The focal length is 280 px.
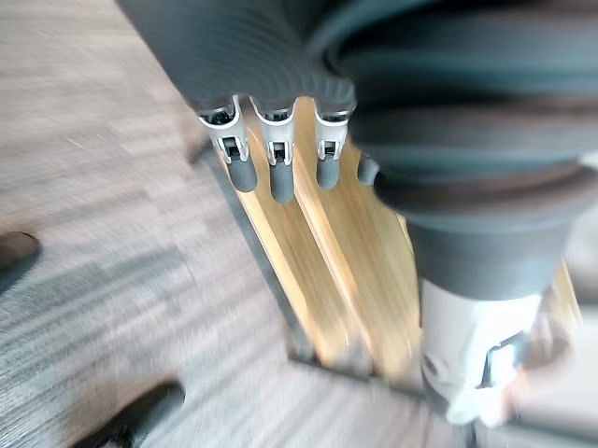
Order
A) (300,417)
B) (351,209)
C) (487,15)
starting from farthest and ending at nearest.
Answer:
(300,417), (351,209), (487,15)

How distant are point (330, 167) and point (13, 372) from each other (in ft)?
1.862

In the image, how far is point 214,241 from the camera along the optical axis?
624mm

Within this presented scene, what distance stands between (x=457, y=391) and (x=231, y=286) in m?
0.572

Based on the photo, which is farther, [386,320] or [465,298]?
[386,320]

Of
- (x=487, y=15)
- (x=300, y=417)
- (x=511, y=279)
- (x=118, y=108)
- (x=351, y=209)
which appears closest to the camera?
(x=487, y=15)

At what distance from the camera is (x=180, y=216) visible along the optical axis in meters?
0.589

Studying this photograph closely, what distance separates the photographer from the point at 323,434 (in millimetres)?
715

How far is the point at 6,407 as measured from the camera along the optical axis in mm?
397

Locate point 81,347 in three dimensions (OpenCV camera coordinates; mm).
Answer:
(-367, 192, 462)

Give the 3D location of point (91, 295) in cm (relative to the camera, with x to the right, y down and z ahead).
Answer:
(-36.5, 11.0, 48.1)

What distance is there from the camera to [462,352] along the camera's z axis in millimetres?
90

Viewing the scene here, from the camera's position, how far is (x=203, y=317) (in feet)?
1.915

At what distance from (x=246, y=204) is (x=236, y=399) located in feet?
1.359

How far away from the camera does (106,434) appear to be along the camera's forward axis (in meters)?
0.447

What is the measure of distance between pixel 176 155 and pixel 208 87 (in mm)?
603

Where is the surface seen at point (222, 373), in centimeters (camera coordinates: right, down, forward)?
(-17.4, 29.9, 59.0)

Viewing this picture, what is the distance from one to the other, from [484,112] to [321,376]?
0.797 metres

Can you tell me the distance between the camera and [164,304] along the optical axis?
546 millimetres

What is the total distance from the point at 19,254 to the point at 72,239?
0.247 feet

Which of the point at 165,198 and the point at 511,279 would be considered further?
the point at 165,198

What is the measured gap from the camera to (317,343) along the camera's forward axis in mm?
620

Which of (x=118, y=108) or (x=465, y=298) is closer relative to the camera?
(x=465, y=298)
